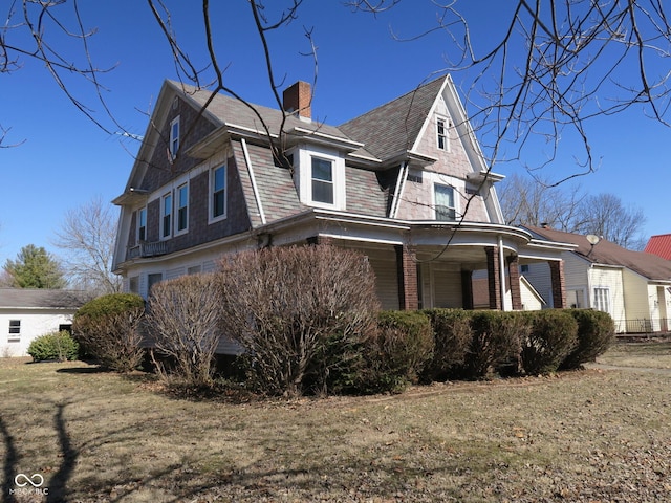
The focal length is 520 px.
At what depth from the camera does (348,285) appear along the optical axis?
8.99m

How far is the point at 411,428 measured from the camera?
6691mm

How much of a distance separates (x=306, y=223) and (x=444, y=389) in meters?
4.50

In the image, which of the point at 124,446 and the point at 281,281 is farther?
the point at 281,281

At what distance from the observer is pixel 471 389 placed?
9.77 m

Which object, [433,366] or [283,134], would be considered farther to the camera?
[433,366]

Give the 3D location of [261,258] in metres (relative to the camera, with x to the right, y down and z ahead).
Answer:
(-1.33, 0.12, 9.34)

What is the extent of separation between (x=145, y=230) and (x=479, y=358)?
13707 mm

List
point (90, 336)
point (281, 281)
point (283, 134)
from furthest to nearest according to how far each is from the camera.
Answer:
point (90, 336) > point (281, 281) > point (283, 134)

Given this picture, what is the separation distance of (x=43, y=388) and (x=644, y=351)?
61.6 feet

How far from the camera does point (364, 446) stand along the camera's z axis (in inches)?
229

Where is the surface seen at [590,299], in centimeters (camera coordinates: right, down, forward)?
(1234, 231, 2505)

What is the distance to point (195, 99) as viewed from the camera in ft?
50.8

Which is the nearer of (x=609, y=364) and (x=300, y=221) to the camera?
(x=300, y=221)

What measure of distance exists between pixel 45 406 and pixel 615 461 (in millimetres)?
8785

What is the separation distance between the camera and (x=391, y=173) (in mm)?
16016

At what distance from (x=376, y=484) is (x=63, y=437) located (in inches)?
170

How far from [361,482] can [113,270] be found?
60.5 ft

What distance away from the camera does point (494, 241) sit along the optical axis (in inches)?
534

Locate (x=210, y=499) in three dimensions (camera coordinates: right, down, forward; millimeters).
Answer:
(-1047, 2072, 4332)

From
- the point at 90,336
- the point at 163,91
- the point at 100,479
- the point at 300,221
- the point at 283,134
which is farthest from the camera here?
the point at 163,91

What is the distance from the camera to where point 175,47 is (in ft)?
8.96

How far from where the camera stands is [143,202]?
1998cm
